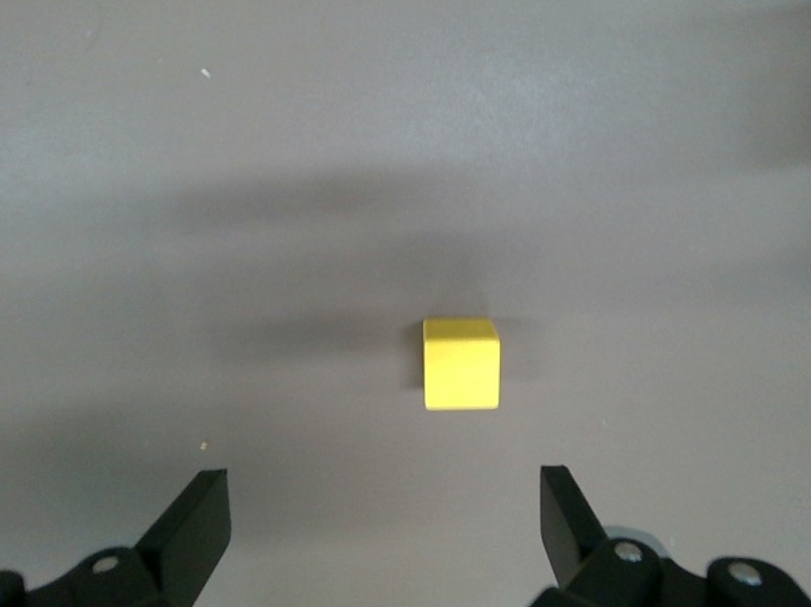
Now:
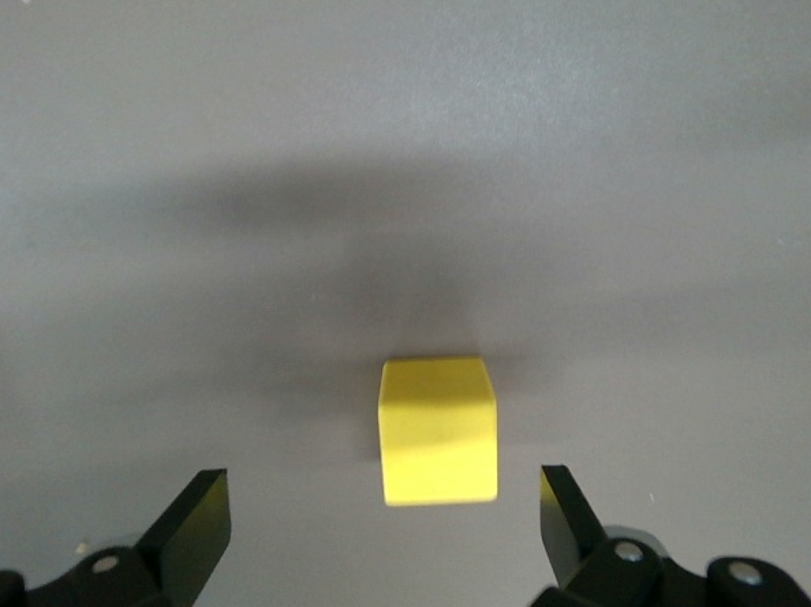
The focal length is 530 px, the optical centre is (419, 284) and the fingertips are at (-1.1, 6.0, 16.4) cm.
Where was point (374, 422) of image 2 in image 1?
[418, 355]
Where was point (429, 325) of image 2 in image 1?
[455, 293]
